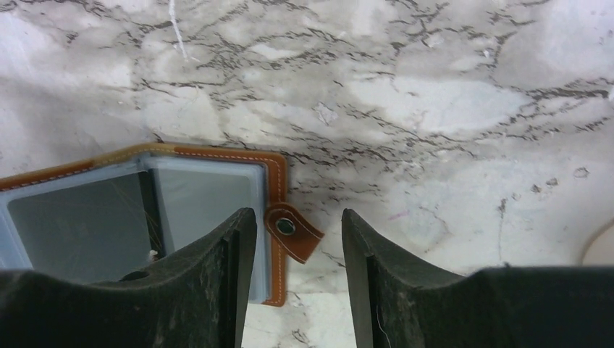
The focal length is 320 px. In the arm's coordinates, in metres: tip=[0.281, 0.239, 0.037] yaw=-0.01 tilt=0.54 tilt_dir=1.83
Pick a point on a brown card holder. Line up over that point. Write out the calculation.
Brown card holder: pixel (295, 244)
Where the gripper would land: (305, 197)
Error right in the picture: about -0.003 m
Error up in the picture: about -0.020 m
Picture right, in the arm's axes = (cos(yaw), sin(yaw)) = (cos(-0.01), sin(-0.01)) = (1.000, -0.010)
Picture up, in the arm's axes = (-sin(yaw), cos(yaw)) = (0.010, 1.000)
Move = error right * picture right + error up * picture up = -0.003 * (1.000, -0.010) + (-0.020) * (0.010, 1.000) = (-0.003, -0.020) m
Target = tip + move = (0.281, 0.239) + (-0.003, -0.020) = (0.278, 0.219) m
Length of the move = sqrt((-0.003)^2 + (-0.020)^2) = 0.02022 m
Lined up to begin with (within 0.02 m)? 0.02022 >= 0.02, so no
